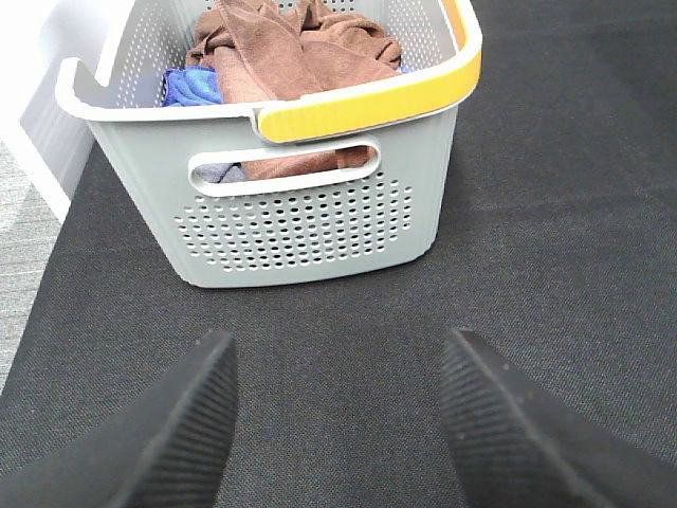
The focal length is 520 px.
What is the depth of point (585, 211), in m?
0.475
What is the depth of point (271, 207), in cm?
35.9
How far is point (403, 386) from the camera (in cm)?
37.8
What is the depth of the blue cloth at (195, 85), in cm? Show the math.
Actual size ≈ 5.1 cm
Opposite edges: (167, 87), (217, 85)
Apparent size = √((217 - 167)² + (87 - 85)²) = 50 px
Distance = focal length × actual size / apparent size = 520 × 5.1 / 50 = 53.0 cm
